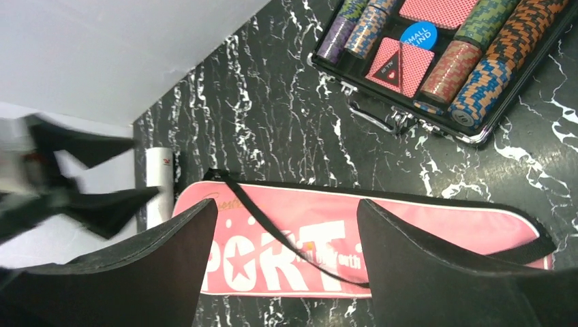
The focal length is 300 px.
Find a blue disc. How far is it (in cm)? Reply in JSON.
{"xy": [418, 35], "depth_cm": 39.9}
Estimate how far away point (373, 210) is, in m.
0.124
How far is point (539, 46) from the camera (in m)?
0.314
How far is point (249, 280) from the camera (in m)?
0.529
